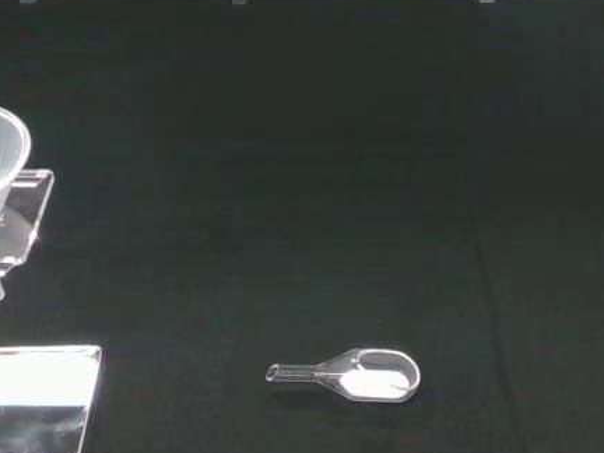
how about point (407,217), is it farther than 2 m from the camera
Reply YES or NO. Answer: NO.
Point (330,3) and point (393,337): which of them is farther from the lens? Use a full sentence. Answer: Of point (330,3) and point (393,337), the more distant from the viewpoint is point (330,3).
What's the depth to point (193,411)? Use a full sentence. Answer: The camera is separated from point (193,411) by 0.59 m.
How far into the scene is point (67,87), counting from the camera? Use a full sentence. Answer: The distance from the camera to point (67,87) comes out to 0.88 m.
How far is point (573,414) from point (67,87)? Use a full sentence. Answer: As the crow flies, point (573,414) to point (67,87) is 0.58 m.
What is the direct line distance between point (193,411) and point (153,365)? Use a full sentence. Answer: Between point (193,411) and point (153,365), the distance is 0.05 m.
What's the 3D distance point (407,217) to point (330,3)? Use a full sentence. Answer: The segment joining point (407,217) and point (330,3) has a length of 0.38 m.
